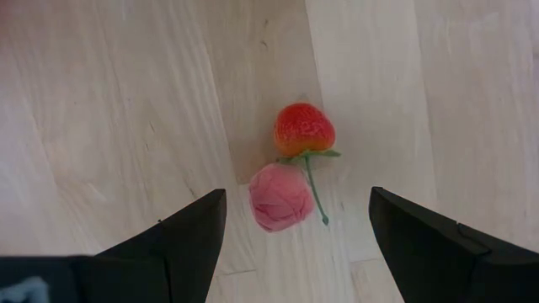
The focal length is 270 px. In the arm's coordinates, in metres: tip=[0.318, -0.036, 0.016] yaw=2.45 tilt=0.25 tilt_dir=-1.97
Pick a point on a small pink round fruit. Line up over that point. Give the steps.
Small pink round fruit: at (280, 189)
Going straight down, the gripper lands at: (296, 195)
Gap right in the image ≈ -0.007 m
Gap up in the image ≈ 0.002 m
Image right, in the arm's axes = (cos(yaw), sin(yaw)) = (cos(2.45), sin(2.45)) = (-0.770, 0.638)
Image up, in the arm's axes = (-sin(yaw), cos(yaw)) = (-0.638, -0.770)
Move = gap right · image right + gap up · image up = -0.007 · (-0.770, 0.638) + 0.002 · (-0.638, -0.770) = (0.004, -0.006) m
Target = tip + move = (0.318, -0.036) + (0.004, -0.006) = (0.322, -0.042) m
Length of the move = √(0.004² + (-0.006)²) = 0.007 m
Lined up before moving (within 0.02 m)? 0.007 < 0.02, so yes
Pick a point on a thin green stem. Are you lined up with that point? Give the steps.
Thin green stem: at (307, 160)
Going straight down, the gripper lands at: (296, 195)
Gap right in the image ≈ 0.005 m
Gap up in the image ≈ 0.012 m
Image right, in the arm's axes = (cos(yaw), sin(yaw)) = (cos(2.45), sin(2.45)) = (-0.770, 0.638)
Image up, in the arm's axes = (-sin(yaw), cos(yaw)) = (-0.638, -0.770)
Move = gap right · image right + gap up · image up = 0.005 · (-0.770, 0.638) + 0.012 · (-0.638, -0.770) = (-0.012, -0.006) m
Target = tip + move = (0.318, -0.036) + (-0.012, -0.006) = (0.306, -0.042) m
Length of the move = √((-0.012)² + (-0.006)²) = 0.013 m
Lined up (within 0.02 m)? 0.013 < 0.02, so yes
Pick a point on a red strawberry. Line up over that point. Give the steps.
Red strawberry: at (304, 131)
Going straight down, the gripper lands at: (296, 195)
Gap right in the image ≈ 0.003 m
Gap up in the image ≈ 0.027 m
Image right, in the arm's axes = (cos(yaw), sin(yaw)) = (cos(2.45), sin(2.45)) = (-0.770, 0.638)
Image up, in the arm's axes = (-sin(yaw), cos(yaw)) = (-0.638, -0.770)
Move = gap right · image right + gap up · image up = 0.003 · (-0.770, 0.638) + 0.027 · (-0.638, -0.770) = (-0.020, -0.019) m
Target = tip + move = (0.318, -0.036) + (-0.020, -0.019) = (0.298, -0.055) m
Length of the move = √((-0.020)² + (-0.019)²) = 0.028 m
Lined up before moving (within 0.02 m)? 0.028 ≥ 0.02, so no
